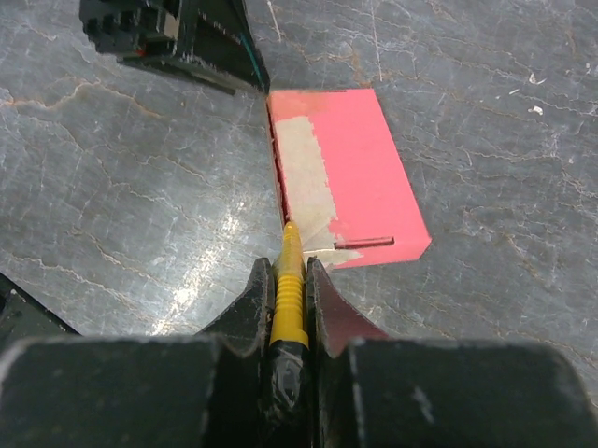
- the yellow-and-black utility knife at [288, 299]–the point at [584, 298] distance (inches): 10.6
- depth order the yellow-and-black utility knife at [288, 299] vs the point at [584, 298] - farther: point at [584, 298]
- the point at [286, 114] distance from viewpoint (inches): 9.7
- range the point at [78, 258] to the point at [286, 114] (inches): 8.2
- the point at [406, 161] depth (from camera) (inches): 11.2
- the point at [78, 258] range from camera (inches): 11.7
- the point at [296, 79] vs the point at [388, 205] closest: point at [388, 205]
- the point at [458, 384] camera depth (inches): 1.3
